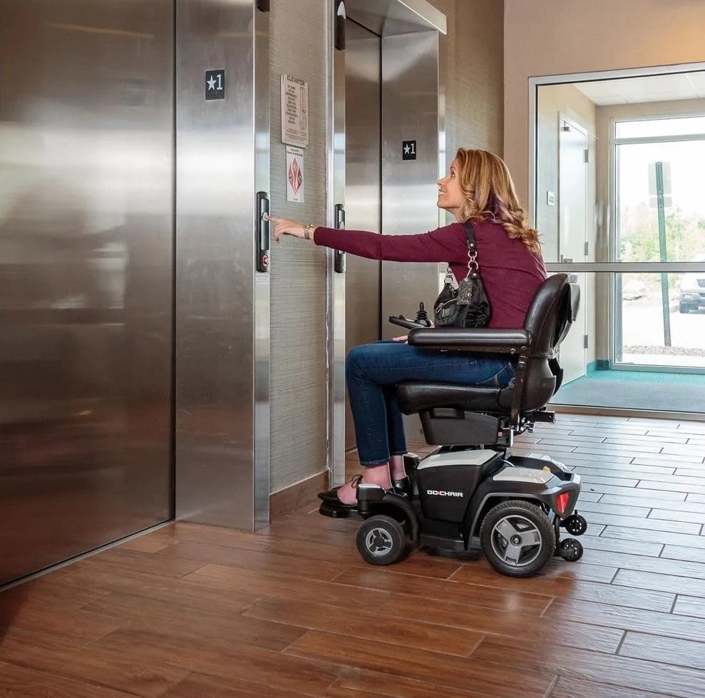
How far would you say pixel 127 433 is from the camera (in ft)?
9.73

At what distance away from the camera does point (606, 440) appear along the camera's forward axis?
494 centimetres

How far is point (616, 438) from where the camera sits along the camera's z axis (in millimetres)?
5043

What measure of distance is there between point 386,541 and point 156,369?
3.16 ft

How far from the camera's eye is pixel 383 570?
8.93 ft

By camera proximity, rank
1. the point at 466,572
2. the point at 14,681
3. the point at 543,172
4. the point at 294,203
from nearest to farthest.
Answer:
the point at 14,681 → the point at 466,572 → the point at 294,203 → the point at 543,172

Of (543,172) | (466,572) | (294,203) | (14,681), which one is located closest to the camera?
(14,681)

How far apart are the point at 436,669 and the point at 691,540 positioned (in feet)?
4.56

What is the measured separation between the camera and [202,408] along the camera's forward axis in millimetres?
3131

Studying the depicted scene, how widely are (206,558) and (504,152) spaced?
165 inches

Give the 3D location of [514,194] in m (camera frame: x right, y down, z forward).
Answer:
(0.49, -0.47, 2.84)

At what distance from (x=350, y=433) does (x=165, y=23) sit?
220 centimetres

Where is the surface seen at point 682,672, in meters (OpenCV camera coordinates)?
(0.71, 0.70, 2.00)

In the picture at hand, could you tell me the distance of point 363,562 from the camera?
9.15ft

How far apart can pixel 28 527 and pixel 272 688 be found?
104cm

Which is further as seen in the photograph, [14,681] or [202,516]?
[202,516]

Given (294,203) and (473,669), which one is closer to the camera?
(473,669)

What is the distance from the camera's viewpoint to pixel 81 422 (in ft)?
9.05

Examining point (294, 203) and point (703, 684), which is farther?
point (294, 203)

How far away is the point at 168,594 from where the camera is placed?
8.10ft

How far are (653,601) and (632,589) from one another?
0.09 metres

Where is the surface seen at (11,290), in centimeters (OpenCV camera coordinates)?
(-91, -16, 249)

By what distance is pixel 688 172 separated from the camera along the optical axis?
5816mm
